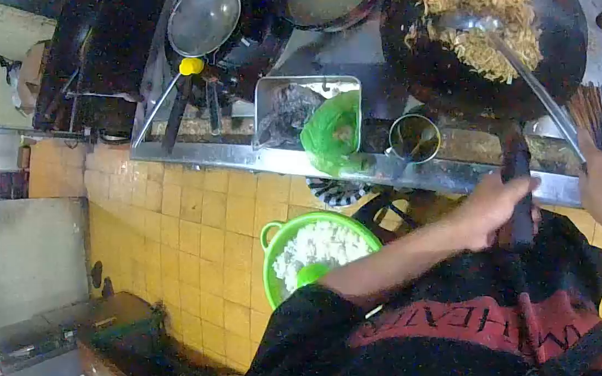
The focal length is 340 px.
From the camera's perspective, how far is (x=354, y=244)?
816mm

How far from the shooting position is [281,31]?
2.711 feet

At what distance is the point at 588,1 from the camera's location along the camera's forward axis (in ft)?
1.626

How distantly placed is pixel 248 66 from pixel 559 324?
0.868m

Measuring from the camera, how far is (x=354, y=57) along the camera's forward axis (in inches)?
29.78

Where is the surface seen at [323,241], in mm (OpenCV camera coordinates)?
(56, 136, 861)

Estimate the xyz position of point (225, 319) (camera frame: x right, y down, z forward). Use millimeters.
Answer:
(-459, 719, 1793)

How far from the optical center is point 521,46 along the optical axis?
0.495 metres

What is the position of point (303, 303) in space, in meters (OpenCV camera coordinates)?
(-0.001, 0.137, 0.391)

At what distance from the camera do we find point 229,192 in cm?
178.9

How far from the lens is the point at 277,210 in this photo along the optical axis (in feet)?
5.430

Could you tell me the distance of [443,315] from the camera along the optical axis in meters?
0.240

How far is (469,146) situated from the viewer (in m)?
0.671
